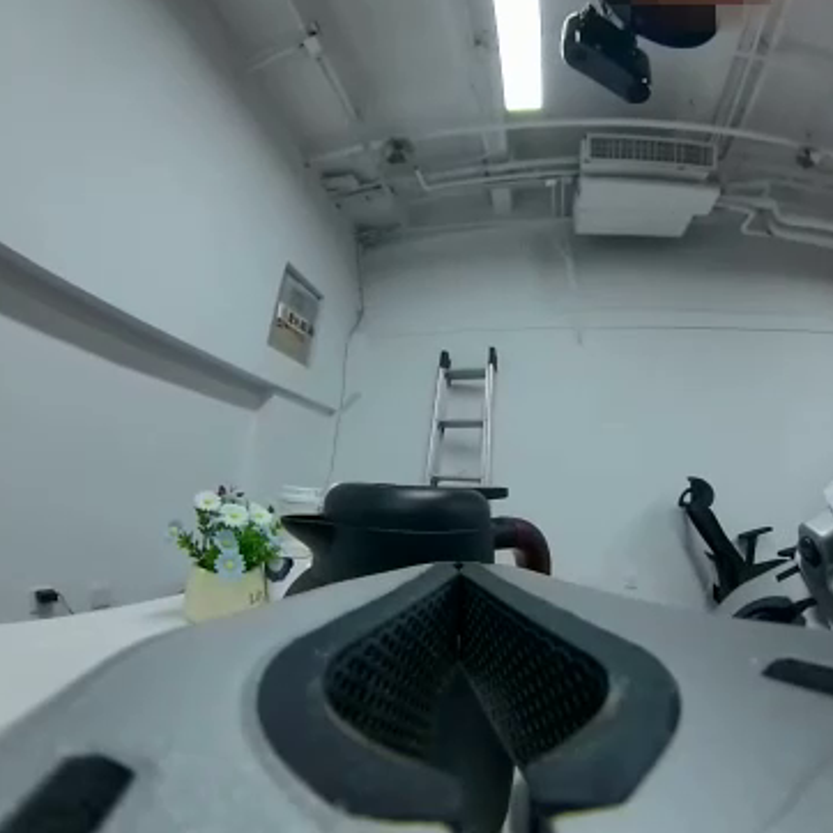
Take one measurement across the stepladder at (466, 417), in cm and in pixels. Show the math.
True span ≈ 40.5 cm
Opposite edges: (430, 416), (490, 418)
Span in pixels = √((490 - 430)² + (418 - 416)²) = 60 px
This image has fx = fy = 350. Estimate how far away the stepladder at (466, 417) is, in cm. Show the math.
Depth = focal length · true span / span in pixels = 350 · 40.5 / 60 = 236.2 cm
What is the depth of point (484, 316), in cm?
263.6
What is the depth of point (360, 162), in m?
2.194
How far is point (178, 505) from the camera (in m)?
1.340
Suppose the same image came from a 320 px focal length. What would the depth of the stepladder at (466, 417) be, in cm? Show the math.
Depth = focal length · true span / span in pixels = 320 · 40.5 / 60 = 216.0 cm
